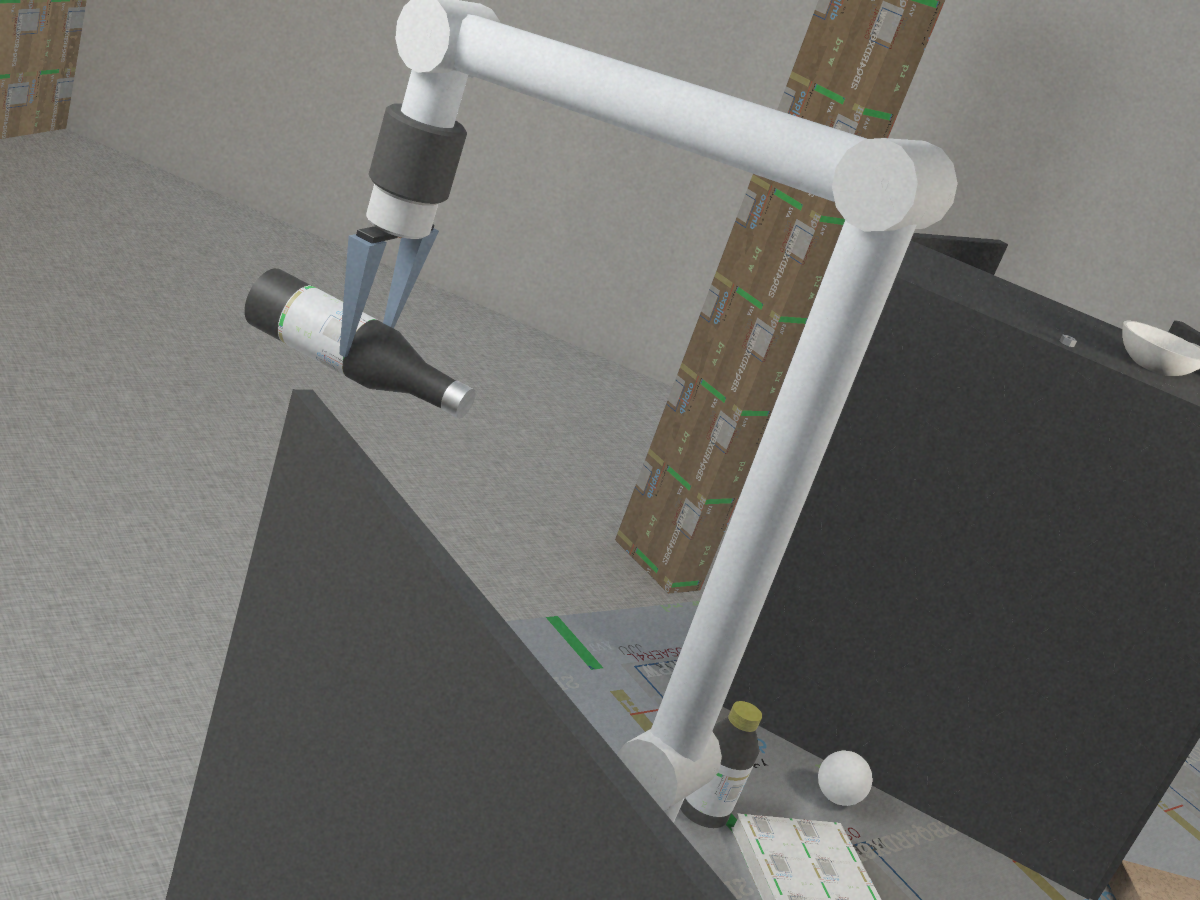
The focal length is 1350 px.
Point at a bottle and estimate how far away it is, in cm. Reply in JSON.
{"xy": [733, 768], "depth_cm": 130.6}
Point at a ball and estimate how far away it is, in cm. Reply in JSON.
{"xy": [845, 778], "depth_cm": 141.0}
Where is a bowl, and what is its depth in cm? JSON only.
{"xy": [1156, 354], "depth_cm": 129.2}
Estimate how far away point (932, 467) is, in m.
1.367
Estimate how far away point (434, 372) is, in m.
1.221
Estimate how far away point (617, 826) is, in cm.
87.5
